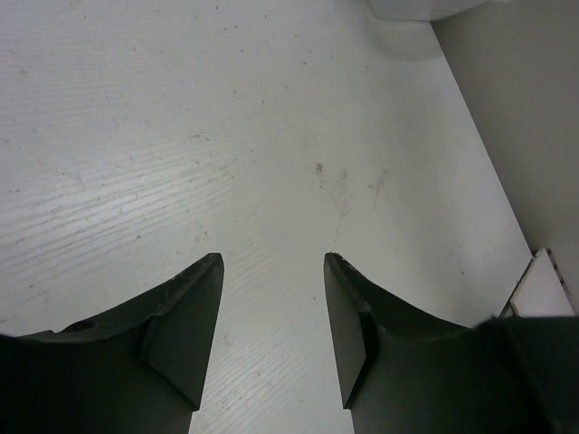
Give me the depth of the surface at (293, 46). (Unit: inches) Return JSON.
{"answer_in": 13.4}
What is the distance between the camera and the surface at (259, 193) in inches? Return JSON.
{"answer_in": 10.8}
Work out how far the surface at (454, 54) is from the camera's viewpoint. (Unit: inches) Return JSON.
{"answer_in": 23.0}
Which one is farther, camera-wise: the surface at (225, 83) or the surface at (79, 45)? Return JSON.
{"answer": "surface at (225, 83)"}
Estimate the true distance between the surface at (225, 83) and the surface at (454, 54). (Unit: inches) Return JSON.
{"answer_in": 19.0}
How much distance separates the camera from the surface at (436, 259) in inches? Return JSON.
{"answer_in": 15.9}
Depth of the surface at (342, 44) from the viewer in inches? Return JSON.
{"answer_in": 15.4}
